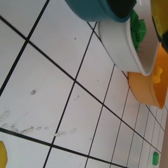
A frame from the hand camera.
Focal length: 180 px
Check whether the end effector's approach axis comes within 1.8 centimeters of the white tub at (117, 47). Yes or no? No.
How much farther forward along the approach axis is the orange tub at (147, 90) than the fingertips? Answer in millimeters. 304 millimeters from the fingertips.
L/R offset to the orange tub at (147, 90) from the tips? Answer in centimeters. I'd say 12.8 centimeters right.
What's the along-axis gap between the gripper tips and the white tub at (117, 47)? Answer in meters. Roughly 0.247 meters.
